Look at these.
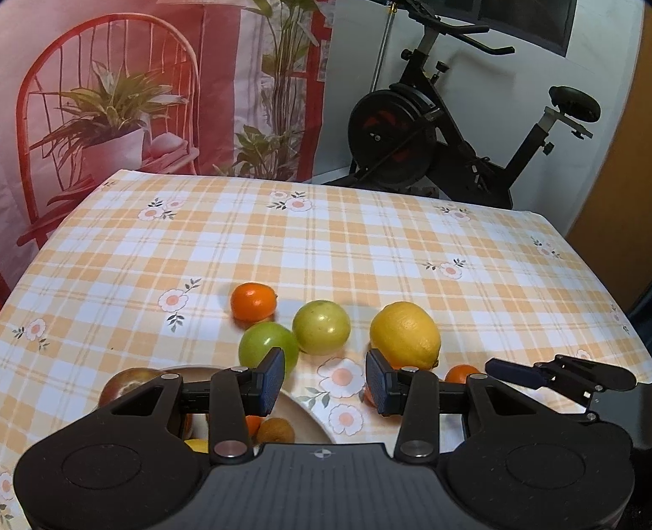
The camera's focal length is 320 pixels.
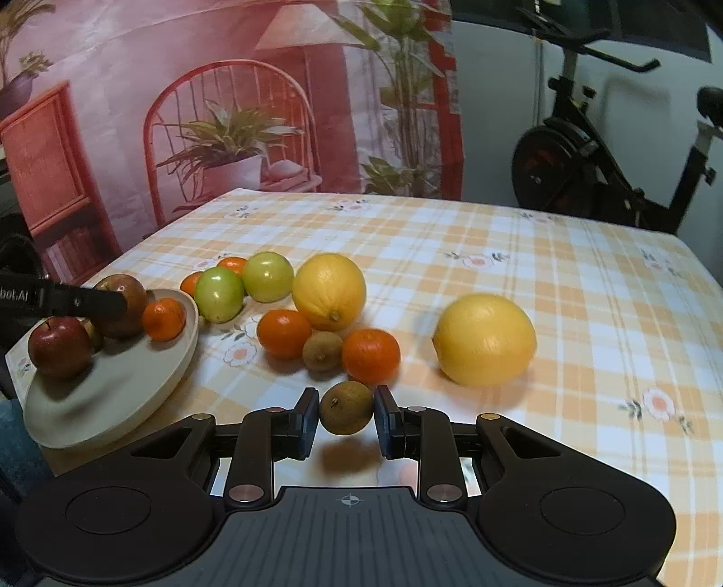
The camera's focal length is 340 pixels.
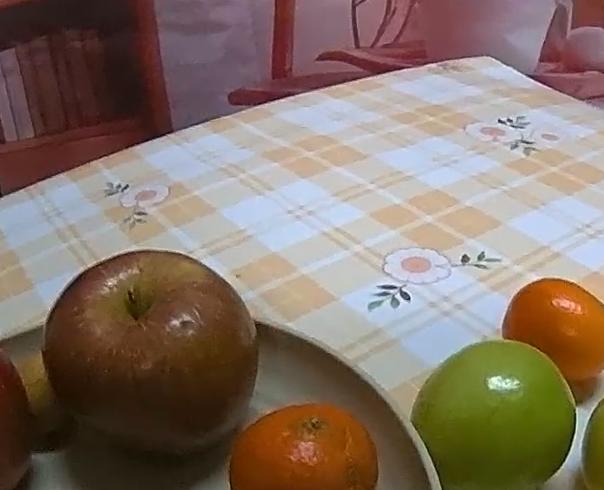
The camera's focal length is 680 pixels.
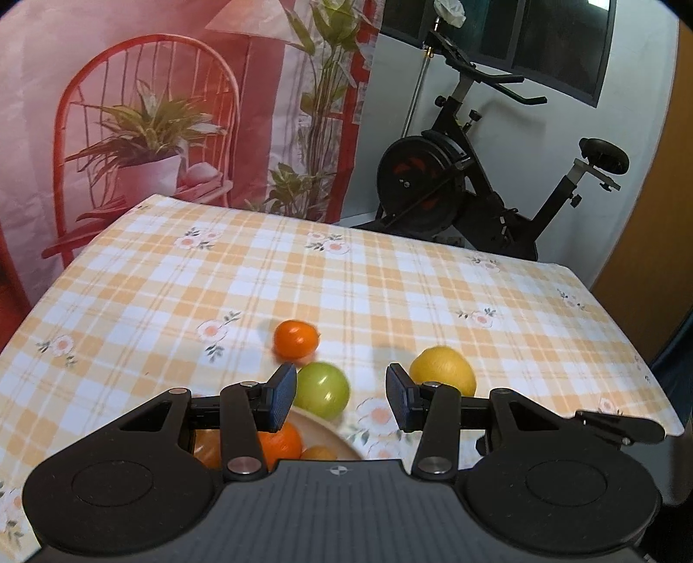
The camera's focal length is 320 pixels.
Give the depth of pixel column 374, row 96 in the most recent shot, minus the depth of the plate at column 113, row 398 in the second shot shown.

1112 mm.

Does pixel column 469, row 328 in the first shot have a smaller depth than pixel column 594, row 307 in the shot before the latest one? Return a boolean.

False

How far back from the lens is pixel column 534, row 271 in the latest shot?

535 mm.

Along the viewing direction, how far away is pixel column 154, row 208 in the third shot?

372 mm.

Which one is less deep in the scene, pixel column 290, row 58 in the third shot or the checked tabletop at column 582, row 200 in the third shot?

The checked tabletop at column 582, row 200 in the third shot.

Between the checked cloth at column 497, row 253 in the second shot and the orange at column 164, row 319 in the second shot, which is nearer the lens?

The orange.

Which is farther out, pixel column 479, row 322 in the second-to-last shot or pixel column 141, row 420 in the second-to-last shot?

Pixel column 479, row 322 in the second-to-last shot.

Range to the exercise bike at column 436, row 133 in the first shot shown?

1223 mm.

